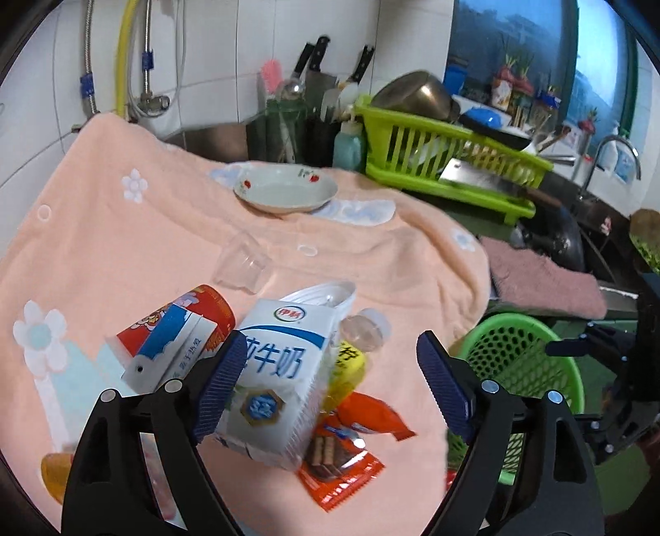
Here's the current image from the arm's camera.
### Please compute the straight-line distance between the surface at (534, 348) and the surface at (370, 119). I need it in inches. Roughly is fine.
about 19 inches

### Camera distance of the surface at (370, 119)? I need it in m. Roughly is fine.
about 0.37 metres

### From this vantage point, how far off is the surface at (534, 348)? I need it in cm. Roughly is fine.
about 32 centimetres

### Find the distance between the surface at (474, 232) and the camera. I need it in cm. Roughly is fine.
about 42 centimetres

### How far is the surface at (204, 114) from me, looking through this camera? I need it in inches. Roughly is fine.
about 18 inches

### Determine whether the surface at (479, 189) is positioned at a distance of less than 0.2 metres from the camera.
no

